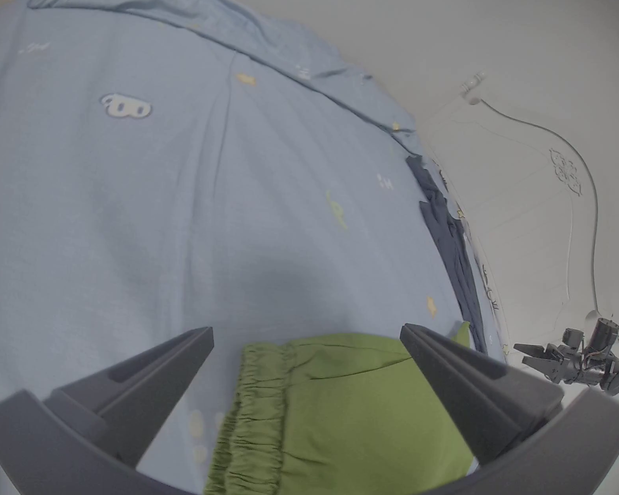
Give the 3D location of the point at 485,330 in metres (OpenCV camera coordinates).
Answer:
(0.538, 0.265, 0.488)

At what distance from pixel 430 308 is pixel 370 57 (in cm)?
157.0

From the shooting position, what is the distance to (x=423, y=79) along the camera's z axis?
3.379 feet

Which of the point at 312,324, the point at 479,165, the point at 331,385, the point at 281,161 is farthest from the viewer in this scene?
the point at 479,165

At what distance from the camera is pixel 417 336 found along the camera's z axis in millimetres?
83

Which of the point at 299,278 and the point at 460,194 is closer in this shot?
the point at 299,278

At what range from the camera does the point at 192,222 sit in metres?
0.128

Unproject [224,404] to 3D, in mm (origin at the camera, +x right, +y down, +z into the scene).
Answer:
(-49, 92, 97)

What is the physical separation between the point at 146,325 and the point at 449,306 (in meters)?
0.452

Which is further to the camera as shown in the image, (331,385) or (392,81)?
(392,81)

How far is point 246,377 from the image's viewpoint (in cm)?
10.5

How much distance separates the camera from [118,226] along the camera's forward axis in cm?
9.5

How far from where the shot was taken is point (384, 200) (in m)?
0.335

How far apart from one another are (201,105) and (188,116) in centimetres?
2.8

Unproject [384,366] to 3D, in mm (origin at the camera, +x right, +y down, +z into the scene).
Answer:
(67, 108, 165)

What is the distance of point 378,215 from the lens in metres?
0.299

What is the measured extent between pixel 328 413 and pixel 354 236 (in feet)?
0.582

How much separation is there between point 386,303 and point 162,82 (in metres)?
0.353

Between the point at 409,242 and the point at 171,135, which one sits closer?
the point at 171,135

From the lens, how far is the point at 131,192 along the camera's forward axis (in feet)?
0.347

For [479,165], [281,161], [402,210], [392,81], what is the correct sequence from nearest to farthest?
[281,161] → [402,210] → [479,165] → [392,81]

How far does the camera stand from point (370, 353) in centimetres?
16.2

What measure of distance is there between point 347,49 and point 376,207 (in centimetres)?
139.3
